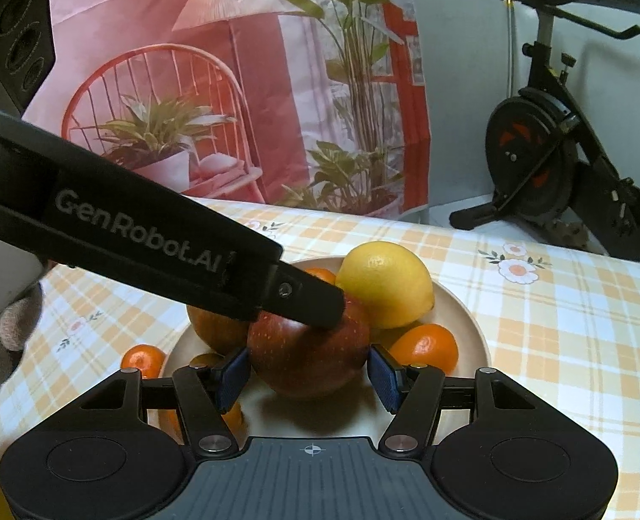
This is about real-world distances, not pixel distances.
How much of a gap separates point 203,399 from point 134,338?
8.53 inches

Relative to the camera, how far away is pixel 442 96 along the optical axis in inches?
42.32

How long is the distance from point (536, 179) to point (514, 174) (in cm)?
10.9

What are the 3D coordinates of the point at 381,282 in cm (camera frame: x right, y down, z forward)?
(3.4, 1.2, 17.4)

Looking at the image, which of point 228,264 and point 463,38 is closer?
point 228,264

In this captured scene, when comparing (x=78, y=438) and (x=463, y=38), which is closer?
(x=78, y=438)

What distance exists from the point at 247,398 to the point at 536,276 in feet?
0.816

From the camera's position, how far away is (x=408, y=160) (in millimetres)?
846

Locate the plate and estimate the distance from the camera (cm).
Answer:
(472,324), 16.7 cm

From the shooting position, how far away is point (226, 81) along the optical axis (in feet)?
1.842

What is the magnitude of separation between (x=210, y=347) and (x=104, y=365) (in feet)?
0.417

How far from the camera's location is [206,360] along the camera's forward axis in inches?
7.24

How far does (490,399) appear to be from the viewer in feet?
0.219

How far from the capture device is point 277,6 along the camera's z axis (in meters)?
0.514

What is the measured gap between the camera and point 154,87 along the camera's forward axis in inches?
19.68

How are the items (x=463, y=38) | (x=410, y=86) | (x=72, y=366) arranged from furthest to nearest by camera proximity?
(x=463, y=38)
(x=410, y=86)
(x=72, y=366)

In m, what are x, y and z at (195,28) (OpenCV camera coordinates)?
(-0.243, -0.471, 0.471)

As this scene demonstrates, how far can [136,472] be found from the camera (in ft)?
0.132
